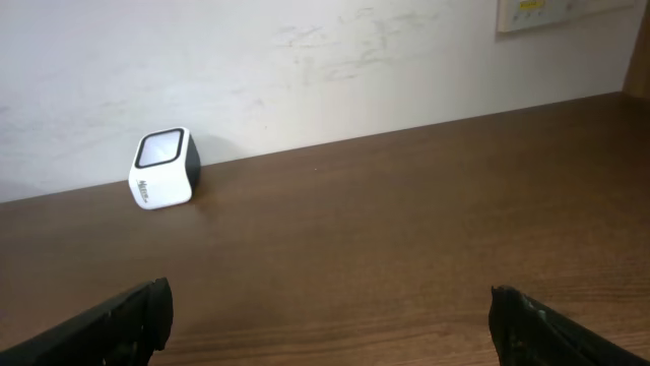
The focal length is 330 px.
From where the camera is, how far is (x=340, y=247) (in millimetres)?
366

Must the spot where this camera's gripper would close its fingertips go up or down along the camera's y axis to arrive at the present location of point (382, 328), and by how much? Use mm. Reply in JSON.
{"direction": "down", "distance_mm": 86}

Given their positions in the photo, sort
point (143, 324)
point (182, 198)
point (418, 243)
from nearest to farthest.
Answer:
point (143, 324) < point (418, 243) < point (182, 198)

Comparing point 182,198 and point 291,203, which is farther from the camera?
point 182,198

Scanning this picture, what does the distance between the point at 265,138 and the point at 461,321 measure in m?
0.462

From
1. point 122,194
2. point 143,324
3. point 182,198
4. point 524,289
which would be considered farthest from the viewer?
point 122,194

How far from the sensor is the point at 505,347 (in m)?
0.087

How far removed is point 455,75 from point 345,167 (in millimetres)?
260

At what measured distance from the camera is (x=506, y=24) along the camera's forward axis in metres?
0.539

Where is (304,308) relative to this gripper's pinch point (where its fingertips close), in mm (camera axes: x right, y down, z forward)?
(-16, 82, 208)

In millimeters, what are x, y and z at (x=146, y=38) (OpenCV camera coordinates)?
(-283, -232, 528)

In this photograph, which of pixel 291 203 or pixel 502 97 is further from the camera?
pixel 502 97

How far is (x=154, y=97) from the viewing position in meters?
0.575

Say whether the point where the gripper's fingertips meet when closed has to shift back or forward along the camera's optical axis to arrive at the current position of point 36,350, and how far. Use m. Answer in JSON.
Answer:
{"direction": "back", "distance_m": 0.036}

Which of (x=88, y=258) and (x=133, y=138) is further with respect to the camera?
(x=133, y=138)

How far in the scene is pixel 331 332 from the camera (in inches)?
10.85

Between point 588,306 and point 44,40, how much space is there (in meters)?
0.778

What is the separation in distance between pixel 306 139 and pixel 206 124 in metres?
0.185

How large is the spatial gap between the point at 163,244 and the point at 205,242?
63mm

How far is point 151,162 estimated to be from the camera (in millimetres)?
512

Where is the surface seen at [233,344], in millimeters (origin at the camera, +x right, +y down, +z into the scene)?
(-77, 140, 283)

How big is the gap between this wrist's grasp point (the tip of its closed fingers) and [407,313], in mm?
212

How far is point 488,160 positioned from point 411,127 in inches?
6.91

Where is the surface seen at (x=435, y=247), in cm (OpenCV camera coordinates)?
(11.7, 6.8, 34.1)

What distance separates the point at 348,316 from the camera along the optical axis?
0.940 feet

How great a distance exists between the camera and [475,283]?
0.962 ft

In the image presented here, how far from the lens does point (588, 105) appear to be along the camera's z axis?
575mm
